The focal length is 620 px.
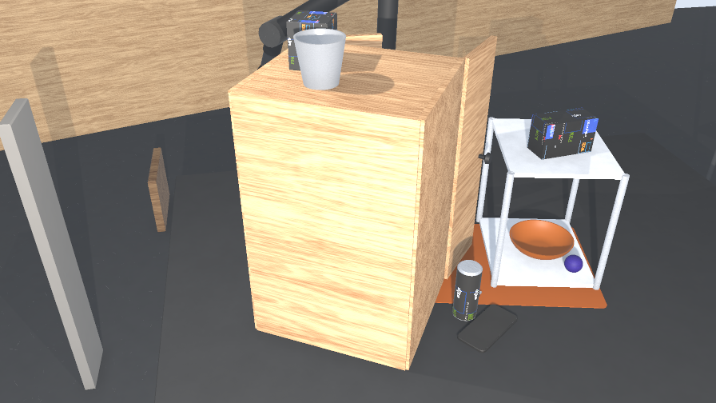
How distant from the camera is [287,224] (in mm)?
1154

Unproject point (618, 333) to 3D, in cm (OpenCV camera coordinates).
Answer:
(55.9, 28.2, 133.6)

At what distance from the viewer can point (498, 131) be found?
147.3cm

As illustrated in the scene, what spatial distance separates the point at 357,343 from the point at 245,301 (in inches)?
12.29

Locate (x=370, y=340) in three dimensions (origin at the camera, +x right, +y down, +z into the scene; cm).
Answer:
(2.5, 27.5, 123.3)

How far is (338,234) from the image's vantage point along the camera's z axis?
3.688 feet

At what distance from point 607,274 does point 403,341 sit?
605 mm

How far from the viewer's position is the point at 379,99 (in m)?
1.023

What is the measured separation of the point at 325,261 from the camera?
3.830 ft

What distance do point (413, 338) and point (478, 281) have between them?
0.635ft

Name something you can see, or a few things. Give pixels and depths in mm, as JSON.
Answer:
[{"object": "ball", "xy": [573, 263], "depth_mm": 1465}, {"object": "can", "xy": [467, 289], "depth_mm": 1315}, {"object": "box", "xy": [562, 133], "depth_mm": 1332}, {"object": "bowl", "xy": [541, 239], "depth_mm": 1599}]

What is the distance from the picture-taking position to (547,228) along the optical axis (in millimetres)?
1606

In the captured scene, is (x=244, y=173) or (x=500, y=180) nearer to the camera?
(x=244, y=173)

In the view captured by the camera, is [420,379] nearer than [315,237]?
No

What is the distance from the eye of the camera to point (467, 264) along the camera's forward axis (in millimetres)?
1320

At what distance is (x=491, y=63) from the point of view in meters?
1.325

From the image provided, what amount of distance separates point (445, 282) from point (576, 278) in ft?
1.017

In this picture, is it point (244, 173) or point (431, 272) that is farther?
point (431, 272)
